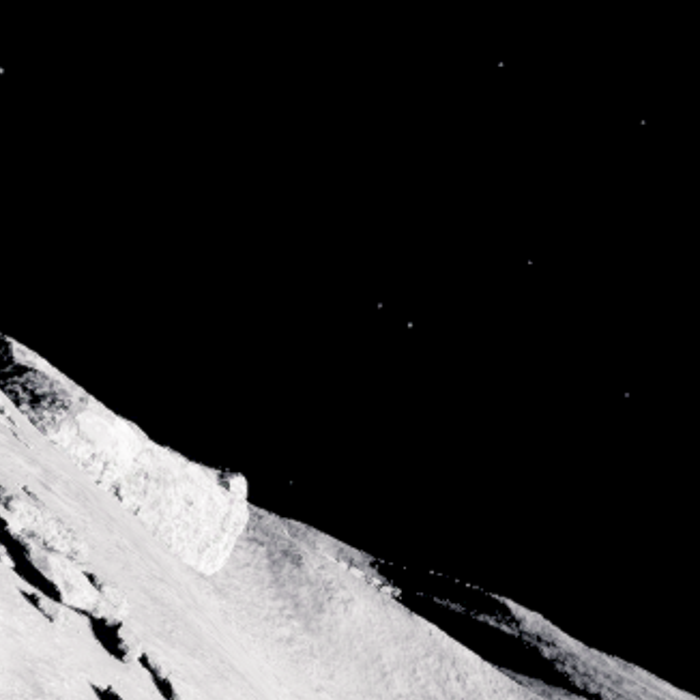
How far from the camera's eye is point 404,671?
61.9 meters

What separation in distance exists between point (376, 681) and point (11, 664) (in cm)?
5528

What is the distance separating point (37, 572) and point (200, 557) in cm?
3888

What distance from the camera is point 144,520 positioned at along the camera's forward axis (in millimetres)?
41701

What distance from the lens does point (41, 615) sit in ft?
29.5

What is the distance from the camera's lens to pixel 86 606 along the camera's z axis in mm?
10392

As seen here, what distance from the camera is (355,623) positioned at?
64.0 metres

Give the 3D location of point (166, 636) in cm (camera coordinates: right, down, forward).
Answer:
(-428, 672, 1495)

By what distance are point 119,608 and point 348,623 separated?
2151 inches

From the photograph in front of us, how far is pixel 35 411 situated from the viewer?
35.8 metres

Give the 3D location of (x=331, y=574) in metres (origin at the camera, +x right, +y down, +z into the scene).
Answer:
(-2.09, 25.68, 73.96)

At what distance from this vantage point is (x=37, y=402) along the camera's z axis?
36509 mm

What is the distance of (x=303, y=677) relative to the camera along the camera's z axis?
45398 mm

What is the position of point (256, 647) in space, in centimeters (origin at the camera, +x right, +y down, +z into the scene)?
(-607, 1938, 4151)

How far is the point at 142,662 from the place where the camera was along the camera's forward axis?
11266mm
